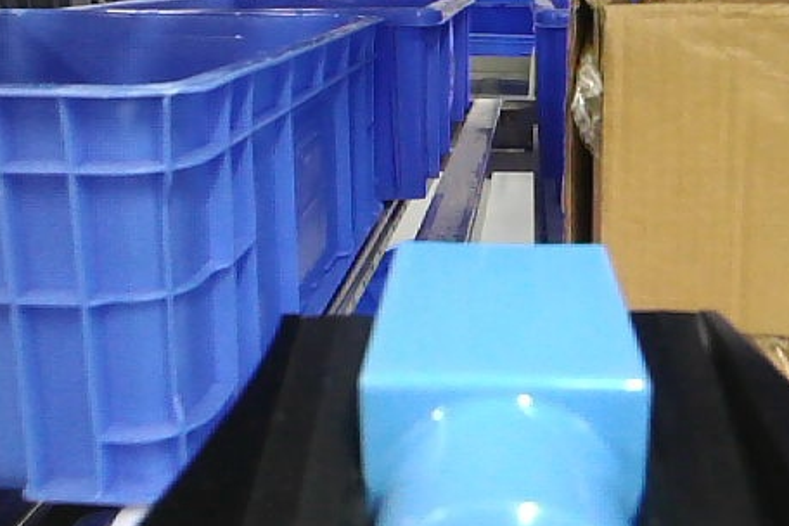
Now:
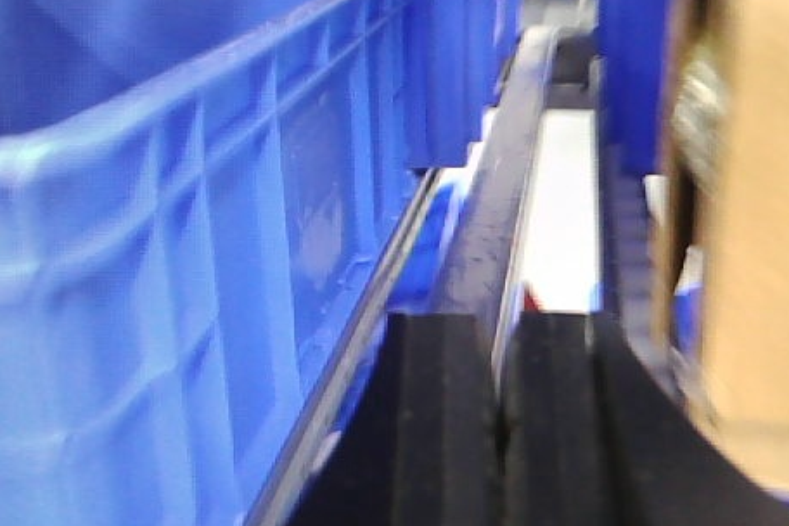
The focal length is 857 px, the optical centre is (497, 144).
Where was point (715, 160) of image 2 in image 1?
[600, 131]
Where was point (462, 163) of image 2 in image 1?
[422, 195]
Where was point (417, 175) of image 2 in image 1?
[384, 204]
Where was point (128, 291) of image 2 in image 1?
[207, 202]
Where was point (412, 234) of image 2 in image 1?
[379, 252]
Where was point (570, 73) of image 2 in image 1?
[515, 141]
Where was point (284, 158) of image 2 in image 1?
[293, 149]
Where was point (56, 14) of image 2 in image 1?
[77, 74]
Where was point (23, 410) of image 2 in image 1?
[143, 269]
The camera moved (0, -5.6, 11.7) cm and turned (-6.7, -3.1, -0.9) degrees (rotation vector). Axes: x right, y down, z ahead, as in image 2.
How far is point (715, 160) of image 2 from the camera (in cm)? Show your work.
In image 1: (600, 131)
Lens distortion: small
Corrected for the turn = (600, 131) rotated by (6.7, 3.1, 0.9) degrees = (650, 32)
Shift in y = 32 - 160 = -128 px
Pixels from centre = 32 - 144 = -112 px
Depth = (focal length · move down - pixels from centre · move ahead) / shift = (857 · (-5.6) - (-112) · 11.7) / (-128) = (-4799.2 - (-1310.4)) / (-128) = -3488.8 / (-128) = 27.3 cm
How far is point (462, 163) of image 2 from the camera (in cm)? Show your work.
In image 1: (422, 195)
Lens distortion: small
Corrected for the turn = (422, 195) rotated by (6.7, 3.1, 0.9) degrees = (469, 94)
Shift in y = 94 - 163 = -69 px
Pixels from centre = 94 - 144 = -50 px
Depth = (focal length · move down - pixels from centre · move ahead) / shift = (857 · (-5.6) - (-50) · 11.7) / (-69) = (-4799.2 - (-585)) / (-69) = -4214.2 / (-69) = 61.1 cm
